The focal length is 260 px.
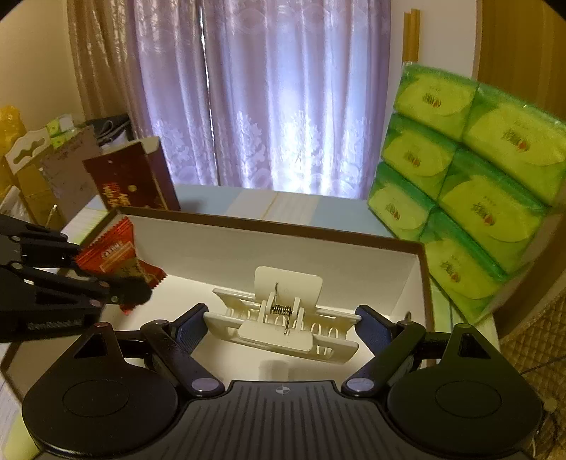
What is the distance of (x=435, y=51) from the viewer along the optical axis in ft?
1.25

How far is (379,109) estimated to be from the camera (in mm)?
997

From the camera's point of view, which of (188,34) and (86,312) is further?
(188,34)

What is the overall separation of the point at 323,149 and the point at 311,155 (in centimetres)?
6.8

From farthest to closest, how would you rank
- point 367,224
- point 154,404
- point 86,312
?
point 367,224, point 86,312, point 154,404

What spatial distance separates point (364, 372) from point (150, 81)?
5.085 ft

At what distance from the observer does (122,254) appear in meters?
0.16

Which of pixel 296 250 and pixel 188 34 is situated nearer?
pixel 296 250

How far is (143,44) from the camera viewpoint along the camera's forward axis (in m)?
0.93

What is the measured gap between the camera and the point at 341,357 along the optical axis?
0.11 metres

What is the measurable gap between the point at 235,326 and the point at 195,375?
51 mm

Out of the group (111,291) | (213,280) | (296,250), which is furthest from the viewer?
(213,280)

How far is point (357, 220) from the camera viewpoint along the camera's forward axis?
41.6cm

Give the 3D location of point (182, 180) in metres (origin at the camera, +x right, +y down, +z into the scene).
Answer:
(-0.615, -0.392, 1.517)

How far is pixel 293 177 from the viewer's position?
1.39 m

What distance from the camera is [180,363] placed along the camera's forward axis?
0.07m

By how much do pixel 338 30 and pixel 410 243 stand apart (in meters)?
1.08

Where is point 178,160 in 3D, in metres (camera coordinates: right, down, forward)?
(-0.615, -0.499, 1.435)

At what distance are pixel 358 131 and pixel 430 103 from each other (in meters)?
0.92

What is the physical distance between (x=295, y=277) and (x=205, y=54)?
1.29 m

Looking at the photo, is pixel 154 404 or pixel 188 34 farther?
pixel 188 34

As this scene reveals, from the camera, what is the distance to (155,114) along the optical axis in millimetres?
1222

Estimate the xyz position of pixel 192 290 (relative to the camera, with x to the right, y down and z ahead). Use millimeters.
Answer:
(-116, 59, 325)
